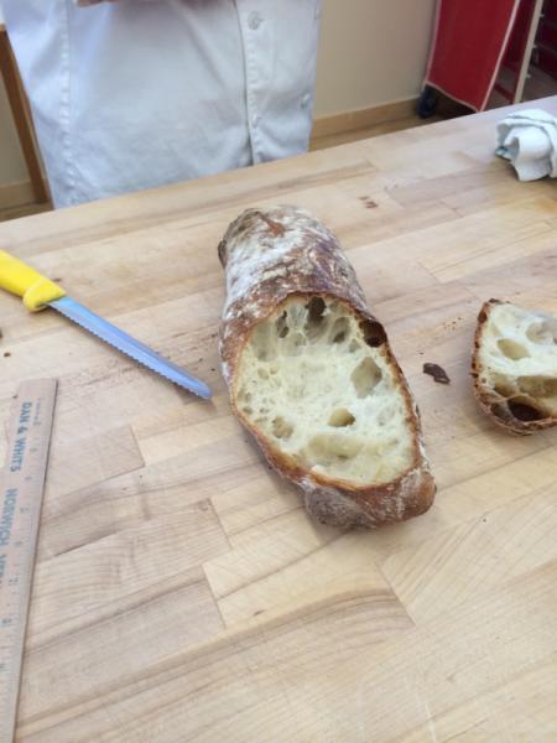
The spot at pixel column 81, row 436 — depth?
~630 millimetres
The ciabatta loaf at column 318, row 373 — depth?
~622 millimetres
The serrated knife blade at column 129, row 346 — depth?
~669 millimetres
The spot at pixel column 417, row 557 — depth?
~574 millimetres
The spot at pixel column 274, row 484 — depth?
~606 millimetres
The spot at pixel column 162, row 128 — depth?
~854 millimetres
